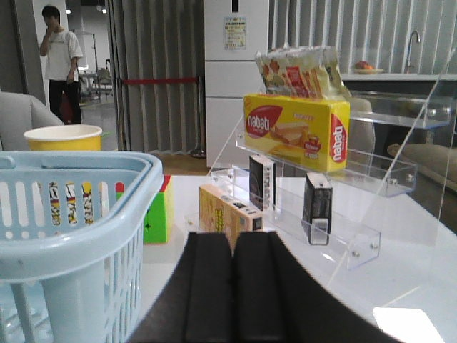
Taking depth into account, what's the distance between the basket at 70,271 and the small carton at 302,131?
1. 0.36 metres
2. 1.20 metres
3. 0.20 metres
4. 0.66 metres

1. 0.36 metres

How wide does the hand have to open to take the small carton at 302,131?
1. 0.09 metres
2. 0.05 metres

1. 0.09 metres

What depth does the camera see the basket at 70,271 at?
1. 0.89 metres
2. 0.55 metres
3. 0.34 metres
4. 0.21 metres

4. 0.21 metres

